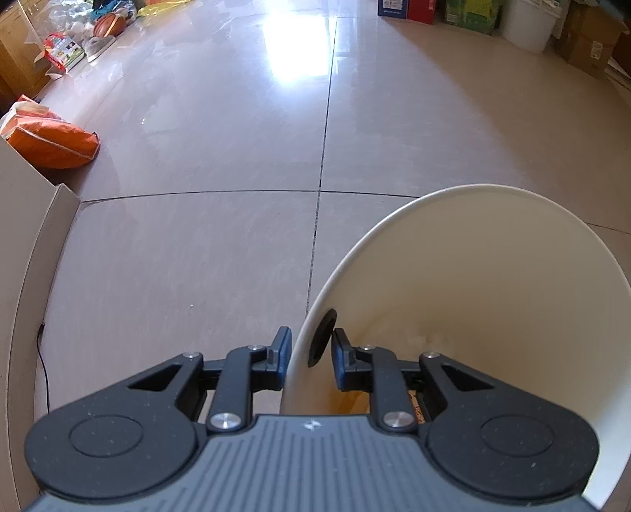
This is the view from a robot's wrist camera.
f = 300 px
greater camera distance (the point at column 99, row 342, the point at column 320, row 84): The point at column 320, row 84.
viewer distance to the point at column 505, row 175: 43.6 centimeters.
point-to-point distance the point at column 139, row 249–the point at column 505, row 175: 68.5 centimeters.
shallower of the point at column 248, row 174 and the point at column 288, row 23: The point at column 248, row 174.
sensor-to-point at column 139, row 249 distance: 48.1 centimeters.
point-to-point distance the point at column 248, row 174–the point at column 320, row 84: 28.5 centimeters.
